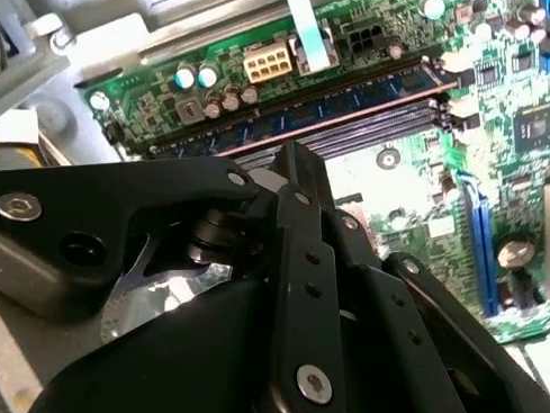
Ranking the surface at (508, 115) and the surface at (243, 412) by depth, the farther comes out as the surface at (508, 115).
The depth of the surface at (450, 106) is 7 inches.
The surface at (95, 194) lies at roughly 3 inches from the camera.
